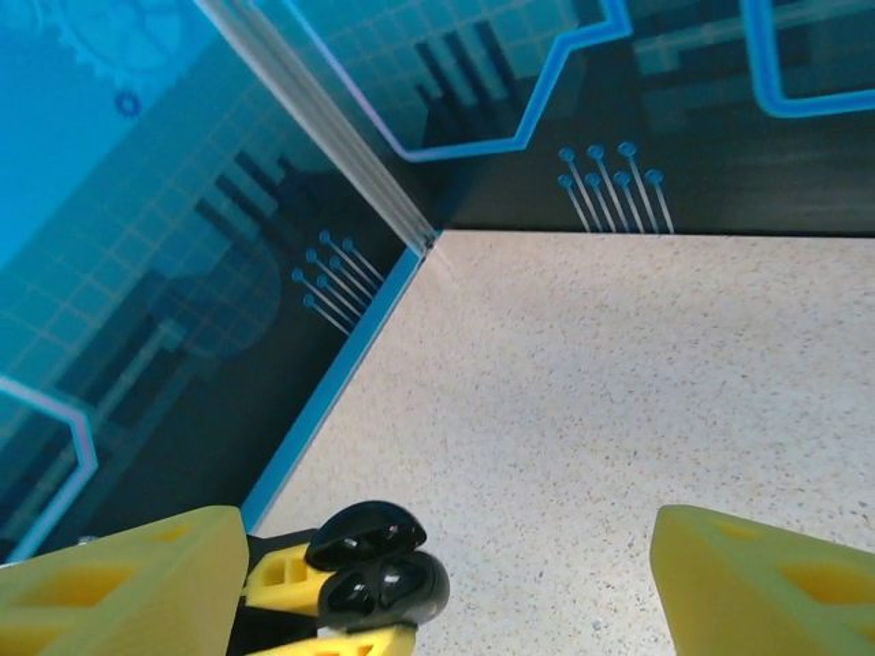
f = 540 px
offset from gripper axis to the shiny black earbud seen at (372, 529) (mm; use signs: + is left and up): (26, -78)
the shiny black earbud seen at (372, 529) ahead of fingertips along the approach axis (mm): 75
